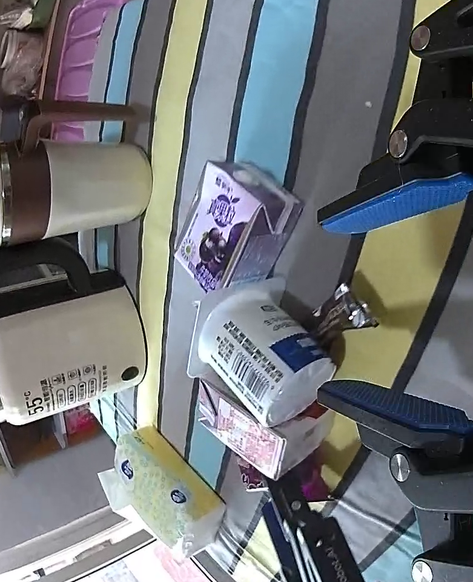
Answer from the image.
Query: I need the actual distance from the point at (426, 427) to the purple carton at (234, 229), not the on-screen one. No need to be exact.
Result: 0.15 metres
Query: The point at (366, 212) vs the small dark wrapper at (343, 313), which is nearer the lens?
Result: the point at (366, 212)
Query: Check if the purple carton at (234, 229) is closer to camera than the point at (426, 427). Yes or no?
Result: no
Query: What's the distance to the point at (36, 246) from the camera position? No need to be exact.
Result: 0.29 metres
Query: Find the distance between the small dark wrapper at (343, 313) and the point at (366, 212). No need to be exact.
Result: 0.09 metres
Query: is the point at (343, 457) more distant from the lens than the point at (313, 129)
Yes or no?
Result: yes
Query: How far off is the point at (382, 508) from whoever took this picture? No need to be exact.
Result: 0.20 metres
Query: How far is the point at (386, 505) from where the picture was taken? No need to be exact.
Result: 0.20 metres
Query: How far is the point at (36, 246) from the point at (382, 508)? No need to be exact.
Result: 0.34 metres
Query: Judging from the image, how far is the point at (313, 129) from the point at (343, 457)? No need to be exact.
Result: 0.20 metres
